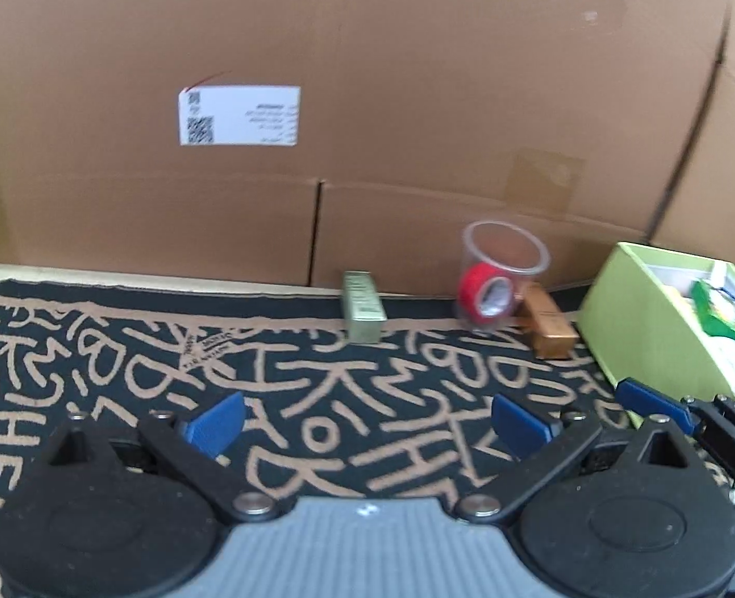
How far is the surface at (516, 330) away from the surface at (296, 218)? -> About 20.4 cm.
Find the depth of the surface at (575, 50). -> About 20.3 cm.
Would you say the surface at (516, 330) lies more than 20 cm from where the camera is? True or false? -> True.
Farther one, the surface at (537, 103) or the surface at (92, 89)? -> The surface at (537, 103).
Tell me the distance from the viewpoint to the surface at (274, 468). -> About 18.4 cm.
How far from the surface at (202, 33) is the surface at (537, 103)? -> About 22.8 cm.
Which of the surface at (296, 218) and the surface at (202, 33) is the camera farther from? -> The surface at (296, 218).
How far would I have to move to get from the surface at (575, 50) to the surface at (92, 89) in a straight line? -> About 33.5 cm.
